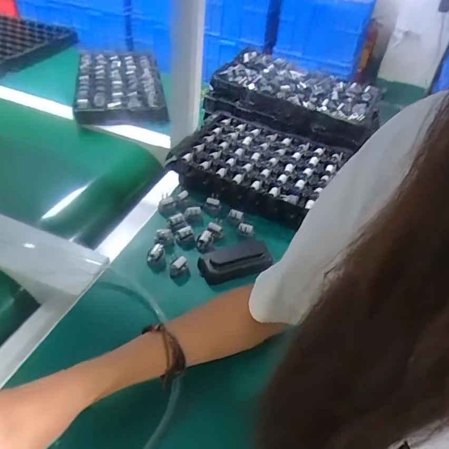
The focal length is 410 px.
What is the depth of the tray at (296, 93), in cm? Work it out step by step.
Opposite edges: (212, 73), (379, 125)
Real size ≈ 36.0 cm
Size in pixels = √((379 − 212)² + (125 − 73)²) = 175 px
Distance = focal length × real size / size in pixels = 410 × 36.0 / 175 = 84.3 cm
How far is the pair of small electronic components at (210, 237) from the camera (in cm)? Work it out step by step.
Opposite edges: (218, 224), (199, 252)
Real size ≈ 5.2 cm
Size in pixels = √((218 − 199)² + (252 − 224)²) = 34 px
Distance = focal length × real size / size in pixels = 410 × 5.2 / 34 = 62.7 cm
